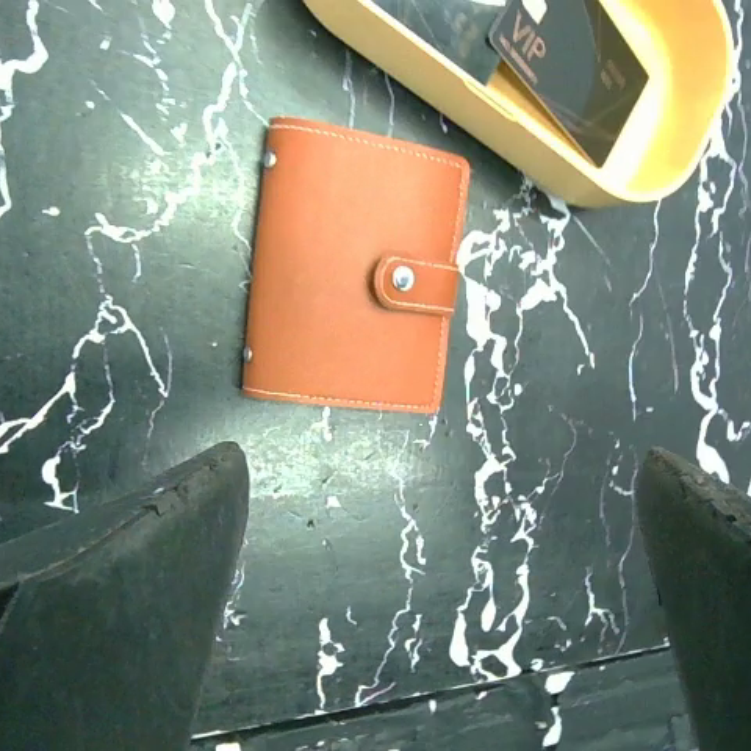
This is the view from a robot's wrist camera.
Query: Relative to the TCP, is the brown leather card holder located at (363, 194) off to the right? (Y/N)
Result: N
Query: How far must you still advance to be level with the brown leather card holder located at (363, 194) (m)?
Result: 0.137 m
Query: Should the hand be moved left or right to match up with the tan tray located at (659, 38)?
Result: right
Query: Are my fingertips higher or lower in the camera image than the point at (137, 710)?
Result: higher
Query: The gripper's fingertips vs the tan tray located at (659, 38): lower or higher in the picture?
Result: lower
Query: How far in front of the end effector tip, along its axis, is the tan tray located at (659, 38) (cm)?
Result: 24.0 cm
